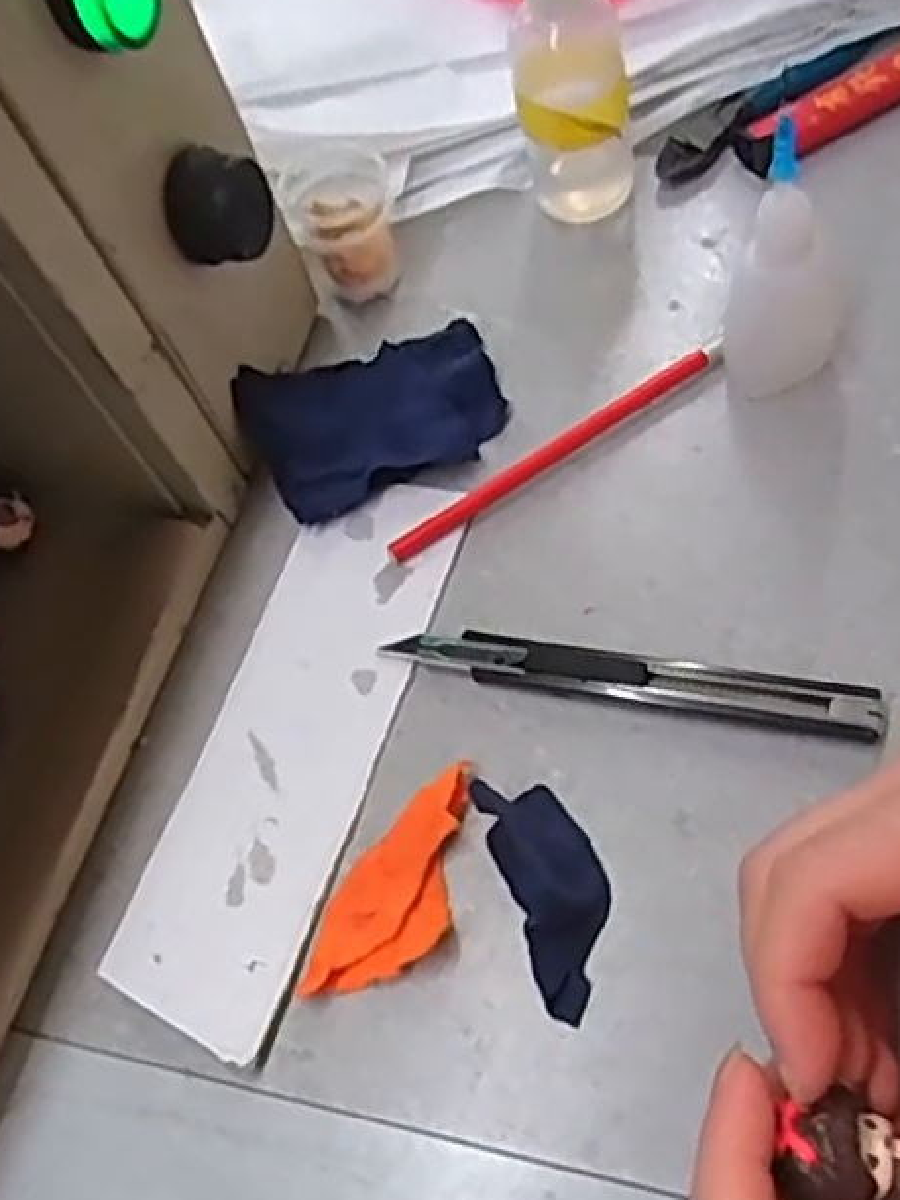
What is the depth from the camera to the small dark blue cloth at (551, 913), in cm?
29.2
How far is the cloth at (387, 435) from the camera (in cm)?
37.3
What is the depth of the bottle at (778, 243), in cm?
33.6
